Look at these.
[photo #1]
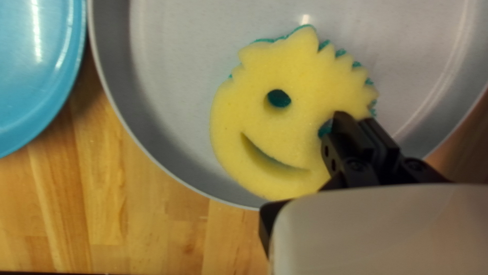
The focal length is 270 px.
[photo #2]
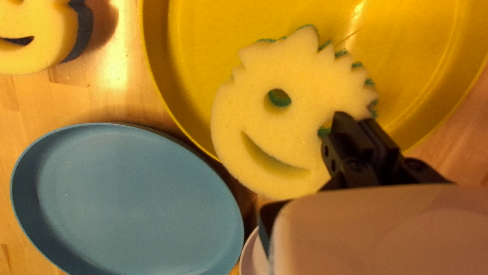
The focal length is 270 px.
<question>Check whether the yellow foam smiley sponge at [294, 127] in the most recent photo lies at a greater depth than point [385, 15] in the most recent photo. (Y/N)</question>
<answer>N</answer>
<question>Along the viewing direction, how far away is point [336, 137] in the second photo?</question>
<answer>It's 13.9 centimeters away.</answer>
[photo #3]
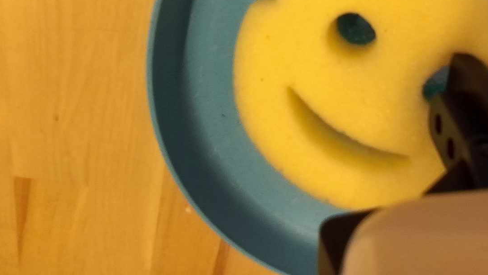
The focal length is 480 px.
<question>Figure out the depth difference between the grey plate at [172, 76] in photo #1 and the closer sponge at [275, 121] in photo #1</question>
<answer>The grey plate at [172, 76] in photo #1 sits 2.8 centimeters further back.</answer>
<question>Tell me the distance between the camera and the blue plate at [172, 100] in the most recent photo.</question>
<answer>20.1 centimeters from the camera.</answer>
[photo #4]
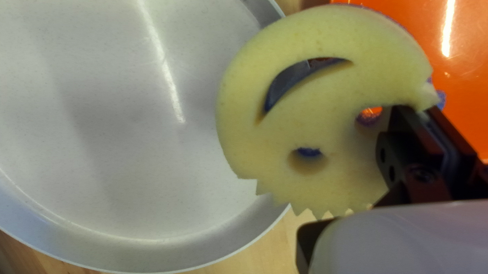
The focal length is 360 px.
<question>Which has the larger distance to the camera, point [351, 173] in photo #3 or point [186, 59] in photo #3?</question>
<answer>Point [186, 59] in photo #3 lies farther out.</answer>
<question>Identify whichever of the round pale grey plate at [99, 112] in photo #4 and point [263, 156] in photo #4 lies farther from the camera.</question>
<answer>Probably the round pale grey plate at [99, 112] in photo #4.</answer>
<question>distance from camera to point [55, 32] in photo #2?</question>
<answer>Close to 19.1 centimeters.</answer>
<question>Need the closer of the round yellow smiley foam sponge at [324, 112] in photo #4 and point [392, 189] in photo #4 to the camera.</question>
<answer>It's point [392, 189] in photo #4.</answer>
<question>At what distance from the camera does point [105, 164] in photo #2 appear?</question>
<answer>It's about 28.5 centimeters away.</answer>
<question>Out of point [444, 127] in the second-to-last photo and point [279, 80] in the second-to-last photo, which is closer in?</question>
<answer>Point [444, 127] in the second-to-last photo sits closer.</answer>
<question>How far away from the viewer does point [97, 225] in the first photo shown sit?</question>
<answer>Somewhere near 23.9 centimeters.</answer>
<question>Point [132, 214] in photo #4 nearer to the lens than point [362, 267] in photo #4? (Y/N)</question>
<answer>N</answer>
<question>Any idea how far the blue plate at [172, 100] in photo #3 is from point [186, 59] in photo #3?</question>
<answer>It's about 1.8 centimeters.</answer>
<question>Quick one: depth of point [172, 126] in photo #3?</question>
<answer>Point [172, 126] in photo #3 sits about 20.4 centimeters away.</answer>
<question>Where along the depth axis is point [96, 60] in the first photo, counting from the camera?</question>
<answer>It's roughly 15.3 centimeters from the lens.</answer>
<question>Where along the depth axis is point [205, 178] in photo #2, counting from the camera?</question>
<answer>Roughly 28.4 centimeters.</answer>
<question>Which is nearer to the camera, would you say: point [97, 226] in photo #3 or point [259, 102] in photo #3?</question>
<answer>Point [259, 102] in photo #3 is closer.</answer>
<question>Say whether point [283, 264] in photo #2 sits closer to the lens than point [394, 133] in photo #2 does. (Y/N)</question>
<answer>Y</answer>
